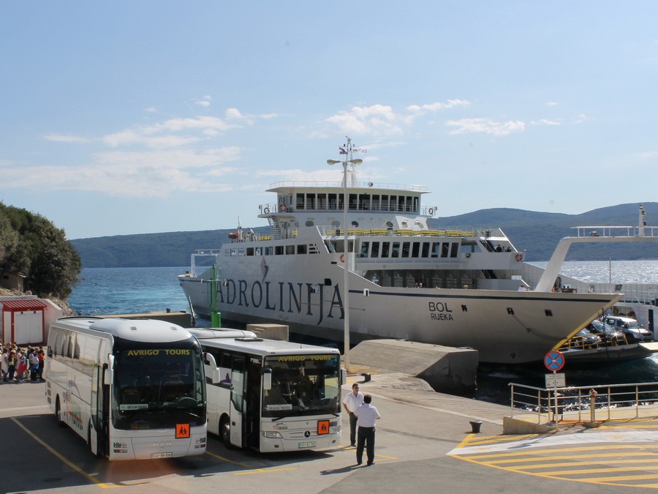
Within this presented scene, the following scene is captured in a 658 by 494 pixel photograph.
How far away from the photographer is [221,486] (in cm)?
985

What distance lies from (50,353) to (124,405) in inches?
232

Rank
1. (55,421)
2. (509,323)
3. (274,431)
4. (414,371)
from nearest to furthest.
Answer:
(274,431), (55,421), (414,371), (509,323)

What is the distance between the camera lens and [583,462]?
1091 centimetres

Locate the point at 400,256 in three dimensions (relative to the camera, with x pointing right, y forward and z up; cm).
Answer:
(363, 3603, -49)

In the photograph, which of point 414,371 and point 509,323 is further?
point 509,323

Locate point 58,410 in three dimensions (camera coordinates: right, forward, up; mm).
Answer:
(-5521, 14238, -3348)

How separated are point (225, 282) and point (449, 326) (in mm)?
23620

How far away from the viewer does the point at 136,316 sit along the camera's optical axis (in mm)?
30960

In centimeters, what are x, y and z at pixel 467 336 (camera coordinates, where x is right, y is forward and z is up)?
(576, 2950, -371)

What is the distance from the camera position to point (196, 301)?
2298 inches

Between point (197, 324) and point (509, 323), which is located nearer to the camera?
point (509, 323)

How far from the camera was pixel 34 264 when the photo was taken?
5643cm

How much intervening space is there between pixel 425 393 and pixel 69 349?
10798 millimetres

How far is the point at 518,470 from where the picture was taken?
34.6 ft

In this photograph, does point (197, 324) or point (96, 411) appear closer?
point (96, 411)

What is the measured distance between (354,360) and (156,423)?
16411mm

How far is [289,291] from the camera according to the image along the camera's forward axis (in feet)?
130

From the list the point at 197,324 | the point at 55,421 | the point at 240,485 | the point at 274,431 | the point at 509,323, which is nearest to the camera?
the point at 240,485

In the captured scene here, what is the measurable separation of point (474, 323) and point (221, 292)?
25.8 m

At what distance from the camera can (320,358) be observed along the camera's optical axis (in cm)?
1224

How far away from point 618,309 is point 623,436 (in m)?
31.4

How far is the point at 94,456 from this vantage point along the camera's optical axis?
11722mm
